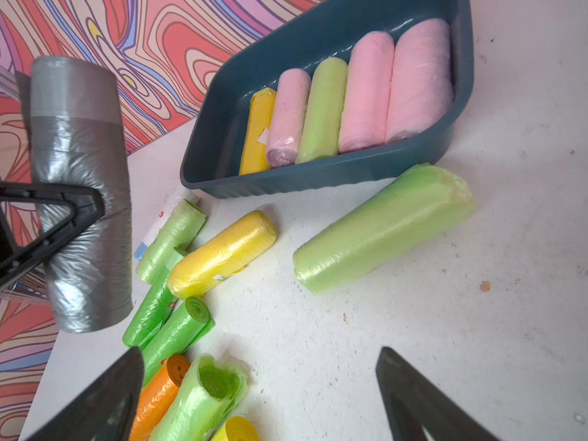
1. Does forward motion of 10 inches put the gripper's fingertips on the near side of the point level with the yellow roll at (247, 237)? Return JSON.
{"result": false}
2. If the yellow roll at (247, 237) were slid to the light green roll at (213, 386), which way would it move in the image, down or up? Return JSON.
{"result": "down"}
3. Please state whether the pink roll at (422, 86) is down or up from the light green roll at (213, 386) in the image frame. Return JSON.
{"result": "up"}
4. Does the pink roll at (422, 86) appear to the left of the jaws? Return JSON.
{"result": false}
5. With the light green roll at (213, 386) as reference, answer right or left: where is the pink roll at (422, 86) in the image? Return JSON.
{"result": "right"}
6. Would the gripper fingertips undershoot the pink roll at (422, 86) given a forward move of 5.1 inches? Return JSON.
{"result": true}
